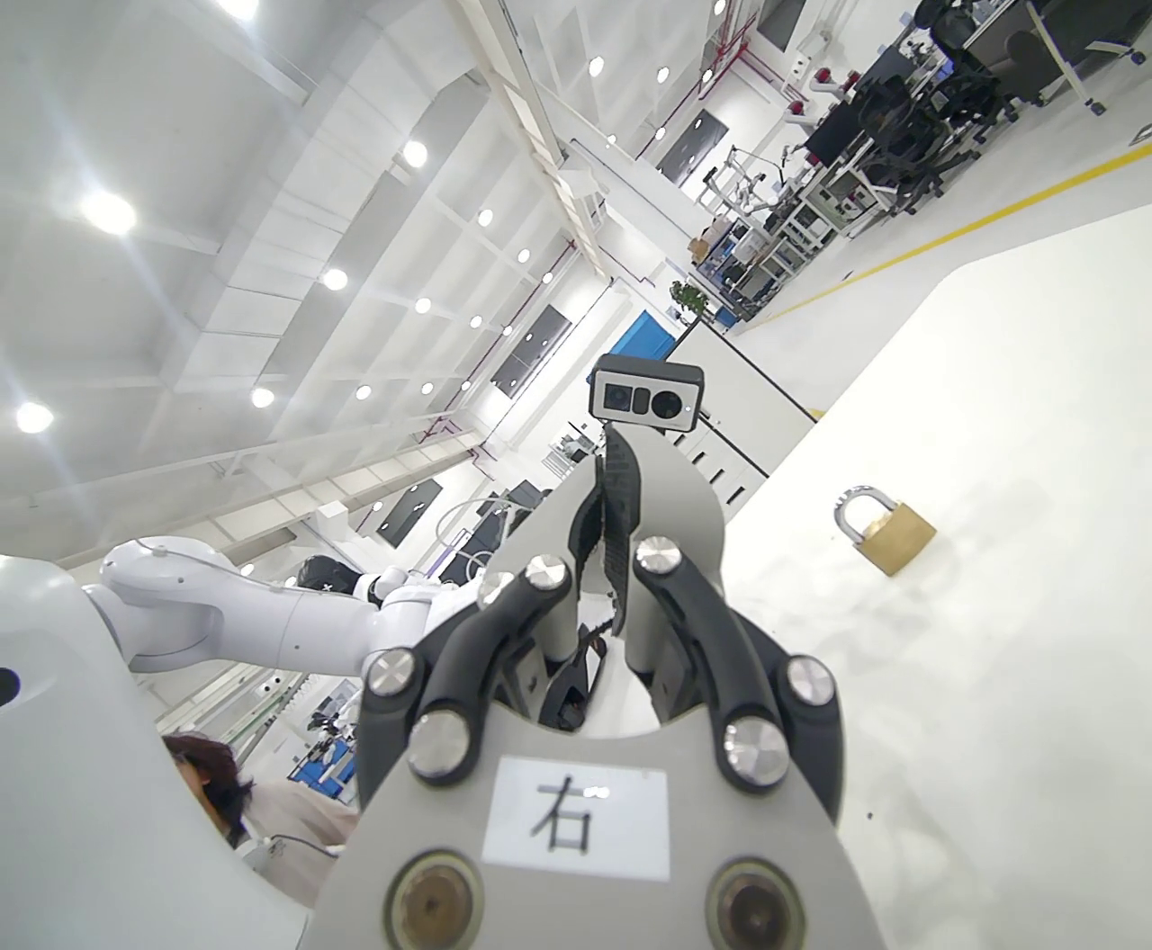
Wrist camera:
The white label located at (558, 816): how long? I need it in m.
0.024 m.

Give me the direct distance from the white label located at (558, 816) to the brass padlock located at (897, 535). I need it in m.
0.317 m.

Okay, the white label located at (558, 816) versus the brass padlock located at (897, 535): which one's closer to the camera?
The white label.

